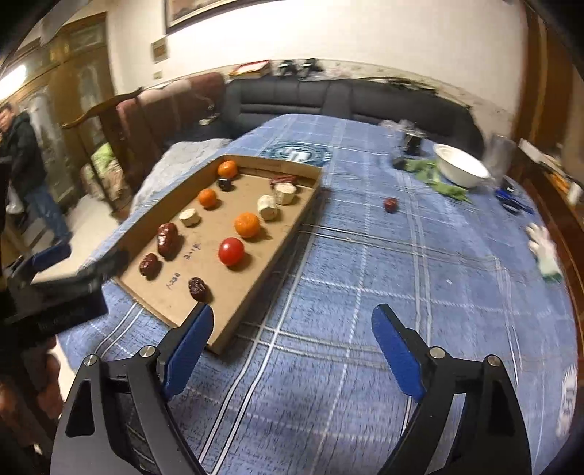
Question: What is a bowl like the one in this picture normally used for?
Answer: Holding or serving food

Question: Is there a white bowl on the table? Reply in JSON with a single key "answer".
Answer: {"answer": "yes"}

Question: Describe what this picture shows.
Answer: A gripper with blue-tipped fingers is over a table with a patterned blue cloth, where a shallow cardboard box holds red, orange and dark round items, with a white bowl and other things farther back.

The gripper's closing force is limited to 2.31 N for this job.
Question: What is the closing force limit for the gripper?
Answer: The closing force limit is 2.31 N.

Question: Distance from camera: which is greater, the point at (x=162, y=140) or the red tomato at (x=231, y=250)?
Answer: the point at (x=162, y=140)

